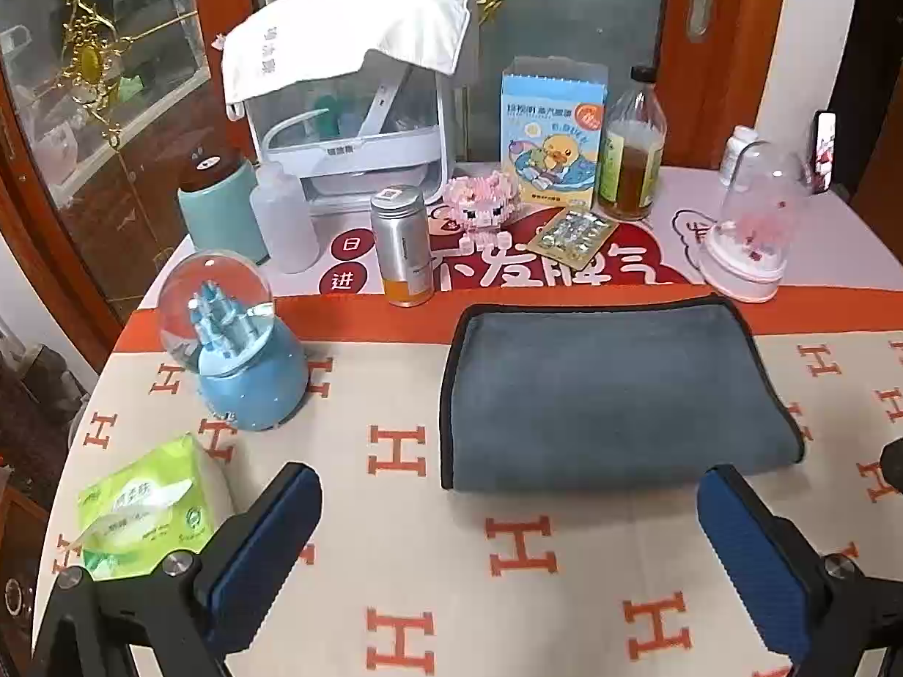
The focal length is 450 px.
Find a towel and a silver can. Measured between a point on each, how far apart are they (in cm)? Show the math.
Towel: pixel (314, 34), depth ≈ 37.0 cm
Silver can: pixel (395, 209), depth ≈ 37.4 cm
Difference in the image plane ≈ 24.1 cm
Depth difference = 37.4 − 37.0 = 0.4 cm
Straight-line distance = √(difference in the image plane² + depth difference²) = √(24.1² + 0.4²) = 24.1 cm
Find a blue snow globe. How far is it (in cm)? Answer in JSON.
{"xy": [220, 328], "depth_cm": 29.5}
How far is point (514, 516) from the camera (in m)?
0.310
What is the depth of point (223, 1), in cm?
41.0
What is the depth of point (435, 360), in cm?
40.4
